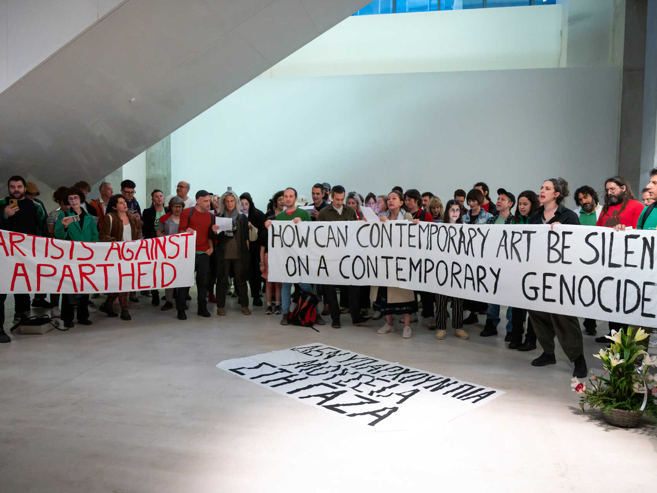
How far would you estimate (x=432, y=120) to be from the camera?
1137cm

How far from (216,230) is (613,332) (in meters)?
4.73

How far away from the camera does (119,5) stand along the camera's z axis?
6.15 m

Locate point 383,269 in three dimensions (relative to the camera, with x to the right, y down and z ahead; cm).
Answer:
(62, 26, 601)

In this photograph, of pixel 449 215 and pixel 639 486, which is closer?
pixel 639 486

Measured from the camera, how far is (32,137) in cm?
763

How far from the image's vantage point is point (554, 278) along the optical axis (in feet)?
15.2

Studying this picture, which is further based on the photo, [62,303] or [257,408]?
[62,303]

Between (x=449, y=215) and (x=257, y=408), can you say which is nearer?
(x=257, y=408)

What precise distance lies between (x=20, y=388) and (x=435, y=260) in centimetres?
395

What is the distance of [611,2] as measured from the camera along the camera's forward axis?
437 inches

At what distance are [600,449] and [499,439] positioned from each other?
1.85 feet

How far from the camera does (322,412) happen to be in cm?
365

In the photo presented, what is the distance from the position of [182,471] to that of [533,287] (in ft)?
11.0

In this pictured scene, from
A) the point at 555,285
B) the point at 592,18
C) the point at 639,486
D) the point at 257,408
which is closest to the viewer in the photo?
the point at 639,486

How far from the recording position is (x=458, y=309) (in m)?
5.95

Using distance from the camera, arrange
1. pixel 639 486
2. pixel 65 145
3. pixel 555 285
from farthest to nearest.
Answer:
pixel 65 145, pixel 555 285, pixel 639 486

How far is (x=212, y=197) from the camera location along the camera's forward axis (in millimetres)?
8376

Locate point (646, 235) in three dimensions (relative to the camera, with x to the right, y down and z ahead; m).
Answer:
(2.47, -0.09, 4.14)

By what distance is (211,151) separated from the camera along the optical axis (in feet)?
41.0

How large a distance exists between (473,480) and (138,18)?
621 centimetres

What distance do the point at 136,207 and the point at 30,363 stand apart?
391cm

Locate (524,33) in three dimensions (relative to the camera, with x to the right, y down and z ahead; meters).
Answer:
(4.39, -4.78, 12.01)
